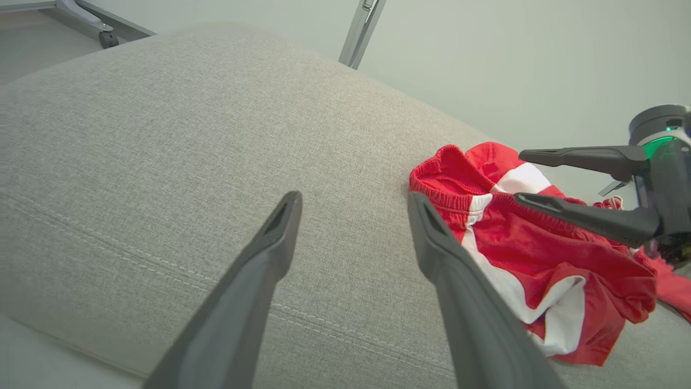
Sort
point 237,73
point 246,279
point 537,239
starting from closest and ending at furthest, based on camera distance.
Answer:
point 246,279
point 537,239
point 237,73

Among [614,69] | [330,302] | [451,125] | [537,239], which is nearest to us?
[330,302]

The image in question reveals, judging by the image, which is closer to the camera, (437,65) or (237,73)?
(237,73)

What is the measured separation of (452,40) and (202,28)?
614mm

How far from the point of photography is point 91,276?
0.570ft

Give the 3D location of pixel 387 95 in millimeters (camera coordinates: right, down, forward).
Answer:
(68, -147, 431)

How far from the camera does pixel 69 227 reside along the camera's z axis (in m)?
0.172

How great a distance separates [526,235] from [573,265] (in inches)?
1.55

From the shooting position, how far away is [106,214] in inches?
7.02

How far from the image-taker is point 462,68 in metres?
0.736

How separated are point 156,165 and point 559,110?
96.1 centimetres

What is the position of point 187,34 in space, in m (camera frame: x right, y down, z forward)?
(-0.224, -0.211, 0.359)

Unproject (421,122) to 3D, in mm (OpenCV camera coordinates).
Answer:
(111, -93, 391)

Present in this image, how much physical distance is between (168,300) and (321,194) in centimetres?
13.6

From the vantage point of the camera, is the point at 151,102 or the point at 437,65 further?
the point at 437,65

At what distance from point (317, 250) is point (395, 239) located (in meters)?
0.070

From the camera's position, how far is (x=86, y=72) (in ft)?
0.792

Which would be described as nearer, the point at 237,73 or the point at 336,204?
the point at 336,204

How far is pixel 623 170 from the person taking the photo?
18.9 centimetres

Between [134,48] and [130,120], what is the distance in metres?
0.153

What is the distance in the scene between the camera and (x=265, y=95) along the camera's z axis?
292mm

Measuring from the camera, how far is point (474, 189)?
0.274 m

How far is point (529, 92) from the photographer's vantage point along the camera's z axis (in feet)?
2.416
